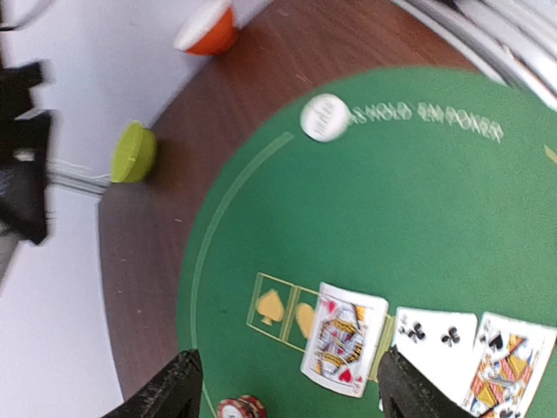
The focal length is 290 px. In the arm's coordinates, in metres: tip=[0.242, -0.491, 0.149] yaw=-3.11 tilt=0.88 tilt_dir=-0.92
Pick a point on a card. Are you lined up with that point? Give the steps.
Card: at (349, 321)
Going straight down, the gripper lands at: (396, 322)
Error right in the image ≈ -0.036 m
Error up in the image ≈ 0.001 m
Image right, in the arm's axes = (cos(yaw), sin(yaw)) = (cos(-3.11), sin(-3.11)) = (-1.000, -0.032)
Image up, in the arm's axes = (-sin(yaw), cos(yaw)) = (0.032, -1.000)
Move = error right × image right + error up × image up = -0.036 × (-1.000, -0.032) + 0.001 × (0.032, -1.000) = (0.036, 0.000) m
Target = tip + move = (0.242, -0.491) + (0.036, 0.000) = (0.278, -0.491) m
Length of the move = √(0.036² + 0.000²) = 0.036 m
Lined up (within 0.02 m)? 0.036 ≥ 0.02, so no
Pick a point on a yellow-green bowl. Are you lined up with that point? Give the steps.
Yellow-green bowl: at (144, 139)
Going straight down, the gripper lands at: (396, 322)
Error right in the image ≈ -0.348 m
Error up in the image ≈ 0.250 m
Image right, in the arm's axes = (cos(yaw), sin(yaw)) = (cos(-3.11), sin(-3.11)) = (-1.000, -0.032)
Image up, in the arm's axes = (-sin(yaw), cos(yaw)) = (0.032, -1.000)
Move = error right × image right + error up × image up = -0.348 × (-1.000, -0.032) + 0.250 × (0.032, -1.000) = (0.356, -0.239) m
Target = tip + move = (0.242, -0.491) + (0.356, -0.239) = (0.598, -0.730) m
Length of the move = √(0.356² + (-0.239)²) = 0.429 m
Lined up (within 0.02 m)? 0.429 ≥ 0.02, so no
